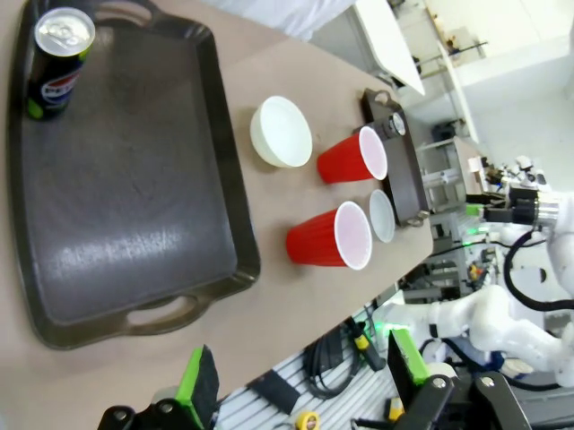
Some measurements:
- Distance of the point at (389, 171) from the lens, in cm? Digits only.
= 83.9
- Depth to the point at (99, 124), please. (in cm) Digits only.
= 31.6
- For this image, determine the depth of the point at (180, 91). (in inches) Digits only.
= 16.2
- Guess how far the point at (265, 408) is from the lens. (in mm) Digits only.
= 614
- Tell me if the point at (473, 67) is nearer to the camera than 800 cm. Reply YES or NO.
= YES
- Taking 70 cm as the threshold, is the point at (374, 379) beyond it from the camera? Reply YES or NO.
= YES
